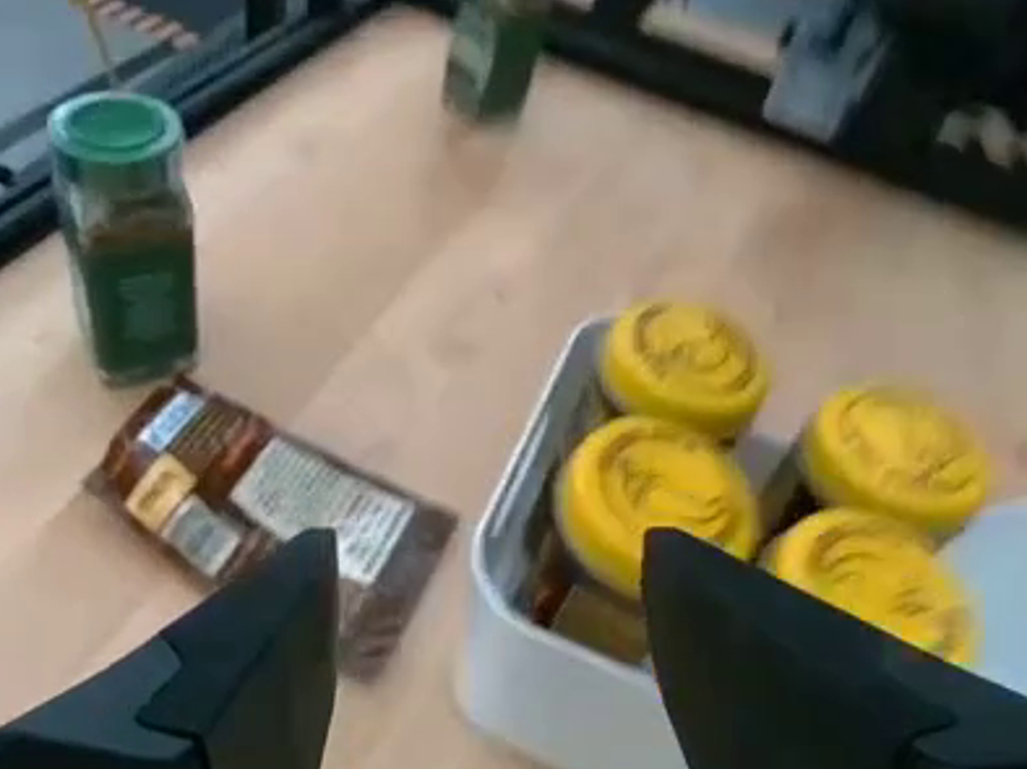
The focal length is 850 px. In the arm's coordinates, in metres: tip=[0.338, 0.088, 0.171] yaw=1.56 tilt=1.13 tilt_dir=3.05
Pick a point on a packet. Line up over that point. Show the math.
Packet: pixel (267, 507)
Where the gripper would land: below the picture
Offset right in the picture: about -0.037 m
Offset up in the picture: about 0.139 m
Picture right, in the arm's axes = (cos(yaw), sin(yaw)) = (cos(1.56), sin(1.56)) = (0.011, 1.000)
Picture up, in the arm's axes = (-sin(yaw), cos(yaw)) = (-1.000, 0.011)
Move = offset right * picture right + offset up * picture up = -0.037 * (0.011, 1.000) + 0.139 * (-1.000, 0.011) = (-0.139, -0.035) m
Target = tip + move = (0.338, 0.088) + (-0.139, -0.035) = (0.199, 0.053) m
Length of the move = sqrt((-0.139)^2 + (-0.035)^2) = 0.143 m
Already lined up (within 0.02 m)? 0.143 >= 0.02, so no
